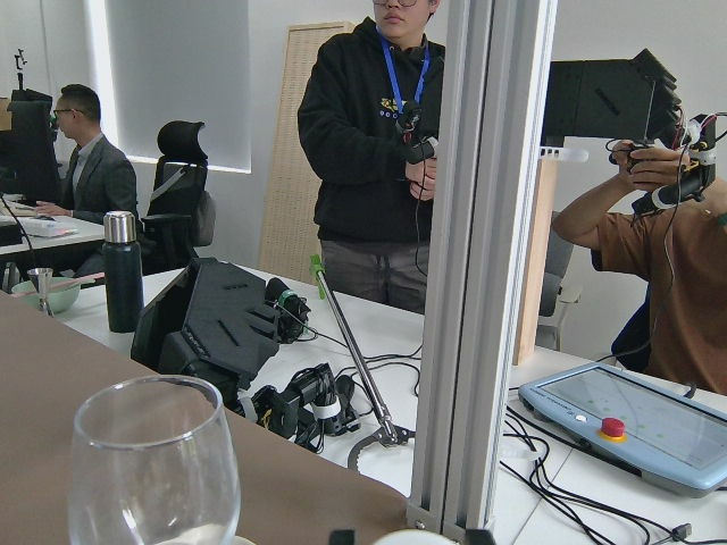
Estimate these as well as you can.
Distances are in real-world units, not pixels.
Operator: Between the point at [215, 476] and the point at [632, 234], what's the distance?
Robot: approx. 136.9 cm
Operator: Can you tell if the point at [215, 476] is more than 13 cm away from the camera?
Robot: yes
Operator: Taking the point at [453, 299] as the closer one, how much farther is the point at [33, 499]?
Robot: approx. 8.8 cm
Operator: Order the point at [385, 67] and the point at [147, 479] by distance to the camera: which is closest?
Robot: the point at [147, 479]
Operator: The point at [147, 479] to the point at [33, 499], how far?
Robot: approx. 33.9 cm
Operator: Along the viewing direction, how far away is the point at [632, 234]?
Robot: approx. 135.7 cm
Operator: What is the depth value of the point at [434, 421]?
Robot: approx. 40.4 cm
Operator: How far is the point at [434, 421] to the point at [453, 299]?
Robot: approx. 10.2 cm
